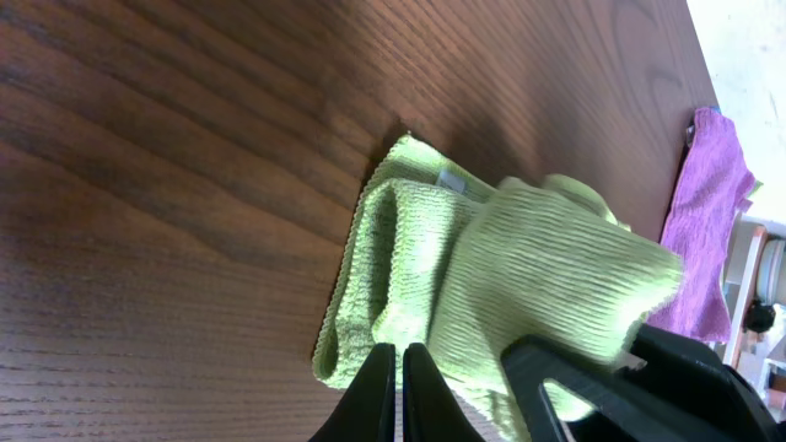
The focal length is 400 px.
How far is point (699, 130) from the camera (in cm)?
47.9
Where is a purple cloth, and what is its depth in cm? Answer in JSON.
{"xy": [716, 182], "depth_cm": 51.5}
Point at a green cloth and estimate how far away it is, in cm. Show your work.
Position in the image: (482, 265)
Opposite edges: (346, 252), (630, 334)
Size in the image = sqrt((630 - 346)**2 + (334 - 252)**2) = 296 px
True size ~ 10.7 cm
Depth = focal length * true size / size in the image = 400 * 10.7 / 296 = 14.5 cm
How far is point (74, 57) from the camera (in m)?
0.102
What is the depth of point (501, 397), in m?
0.140
